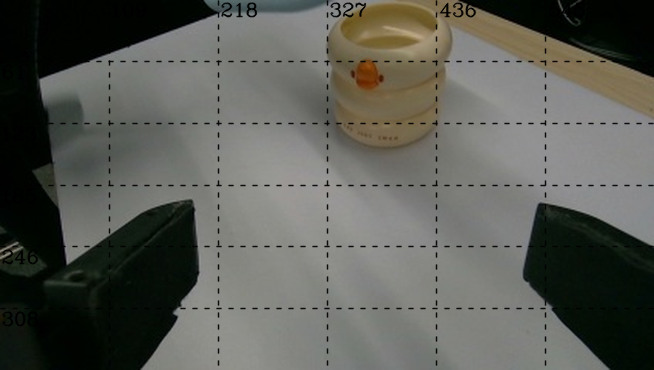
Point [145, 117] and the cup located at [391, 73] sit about 30cm from each other.
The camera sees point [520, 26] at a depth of 46cm.
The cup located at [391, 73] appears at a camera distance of 25cm.
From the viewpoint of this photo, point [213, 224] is 29cm away.
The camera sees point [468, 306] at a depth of 23cm.
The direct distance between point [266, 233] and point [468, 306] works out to 16cm.
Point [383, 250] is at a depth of 26cm.
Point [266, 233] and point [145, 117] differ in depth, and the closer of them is point [266, 233].
